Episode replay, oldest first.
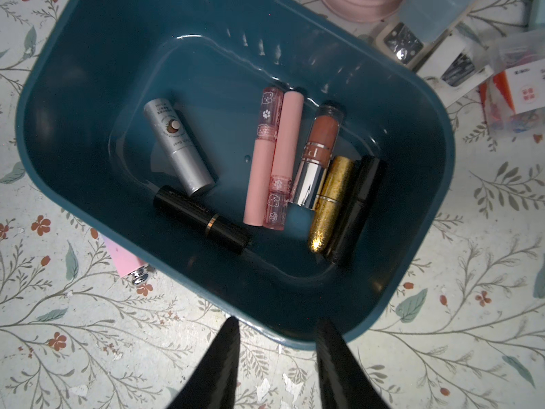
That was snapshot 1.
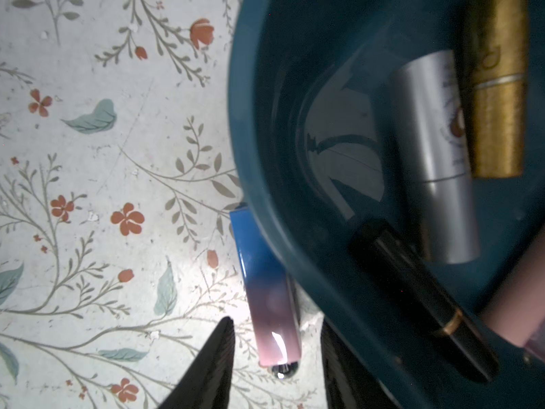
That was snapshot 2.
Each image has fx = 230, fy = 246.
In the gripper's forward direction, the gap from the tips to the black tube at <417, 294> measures 0.7 centimetres.
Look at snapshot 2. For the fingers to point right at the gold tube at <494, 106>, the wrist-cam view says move up.
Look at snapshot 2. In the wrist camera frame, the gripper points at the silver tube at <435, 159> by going up.
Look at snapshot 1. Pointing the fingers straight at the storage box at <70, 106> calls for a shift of 14.8 centimetres to the left and 7.1 centimetres up.
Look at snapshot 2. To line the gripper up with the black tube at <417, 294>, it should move 5.6 centimetres to the right and 1.3 centimetres up.
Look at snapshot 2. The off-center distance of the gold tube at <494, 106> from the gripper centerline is 8.2 centimetres to the right.
